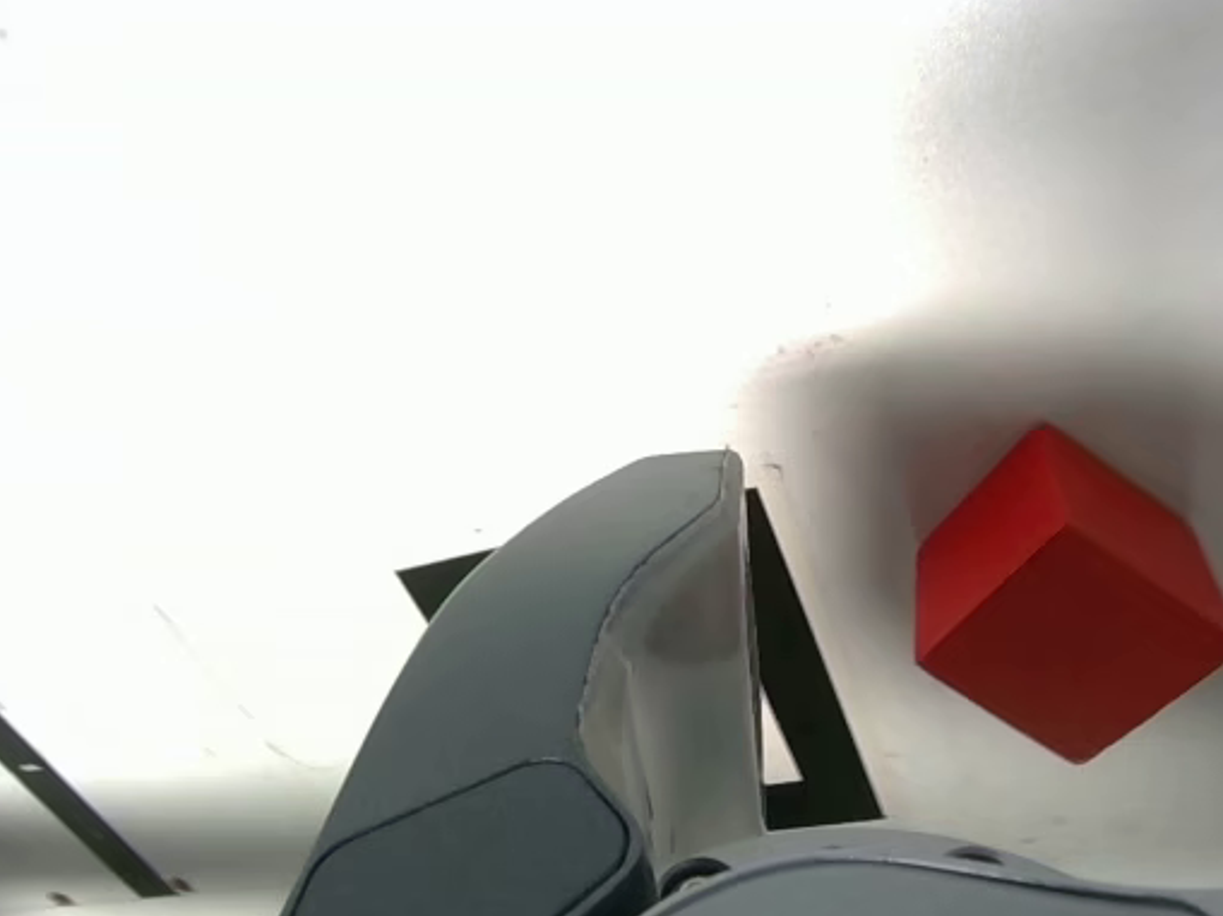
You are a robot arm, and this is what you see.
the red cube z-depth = 6 in
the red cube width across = 2 in
